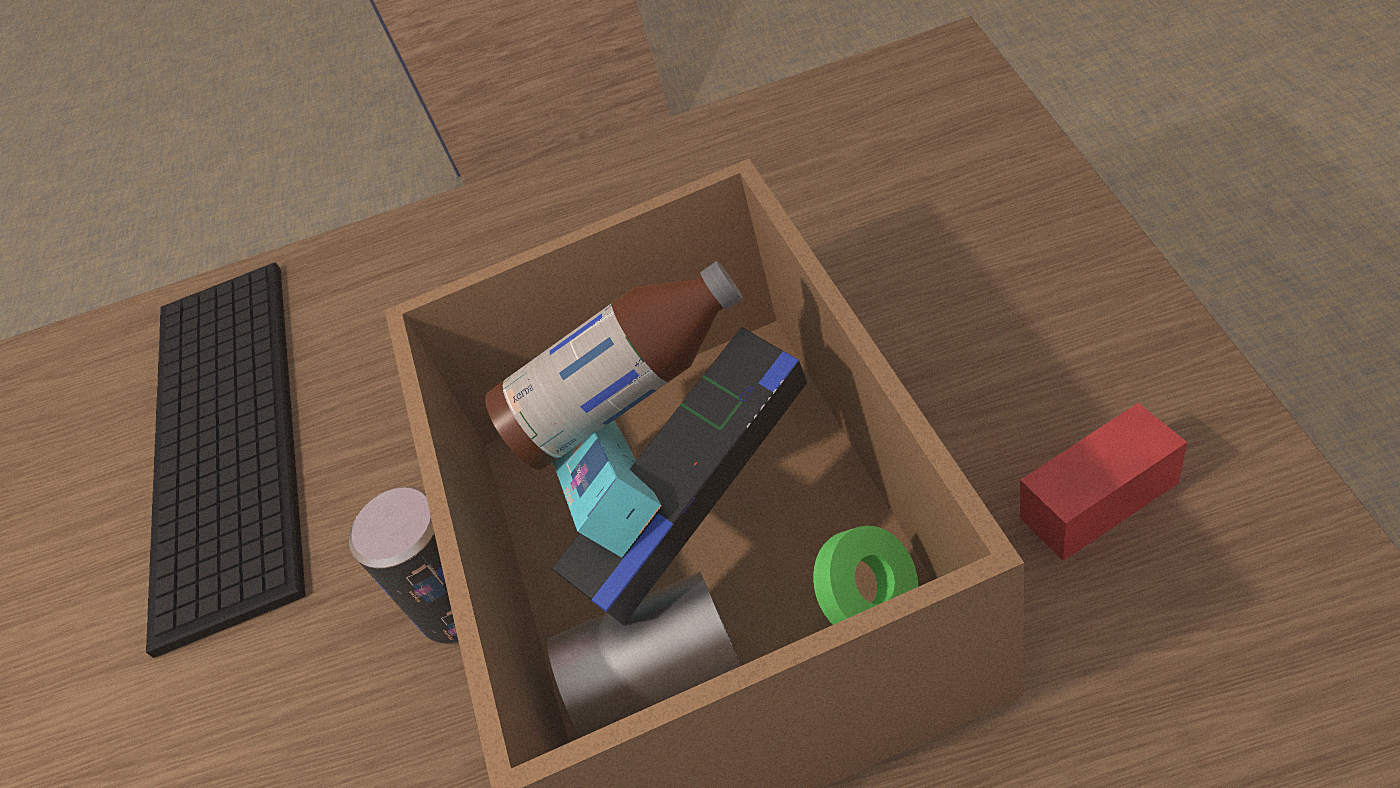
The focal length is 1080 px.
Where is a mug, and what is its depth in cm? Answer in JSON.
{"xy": [640, 655], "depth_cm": 66.9}
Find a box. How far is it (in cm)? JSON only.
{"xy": [606, 490], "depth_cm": 64.7}
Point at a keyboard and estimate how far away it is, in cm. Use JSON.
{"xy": [223, 464], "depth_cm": 96.7}
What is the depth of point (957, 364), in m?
0.876
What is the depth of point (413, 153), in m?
2.439
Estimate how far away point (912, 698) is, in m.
0.638
